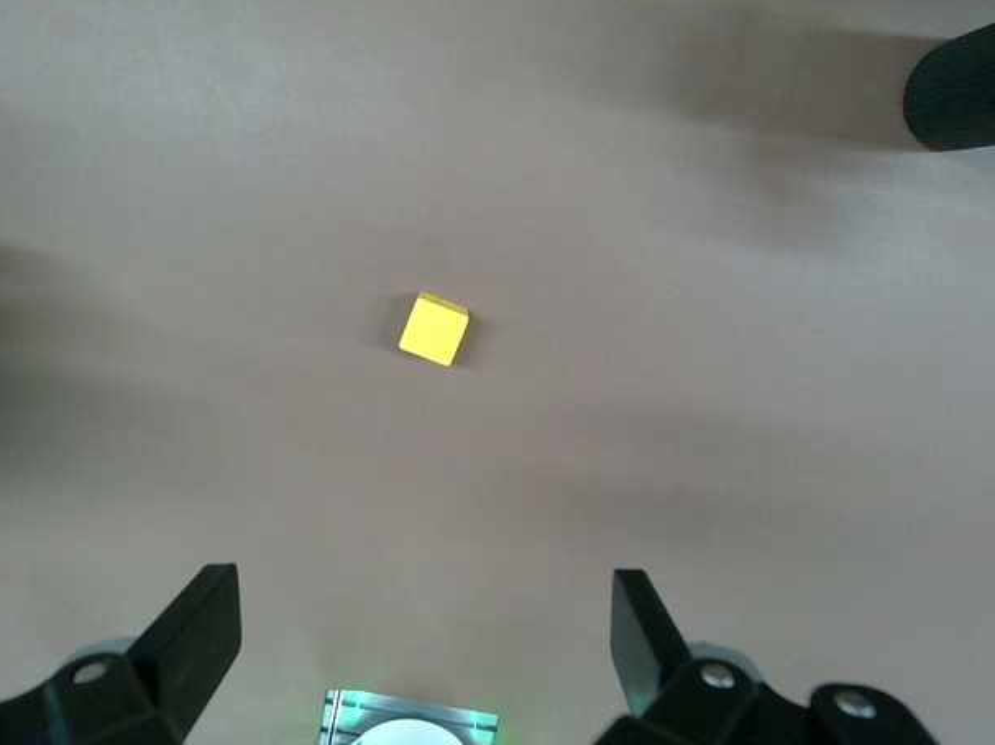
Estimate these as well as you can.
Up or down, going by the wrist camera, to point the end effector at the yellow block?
Up

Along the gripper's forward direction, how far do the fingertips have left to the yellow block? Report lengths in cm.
41.2 cm

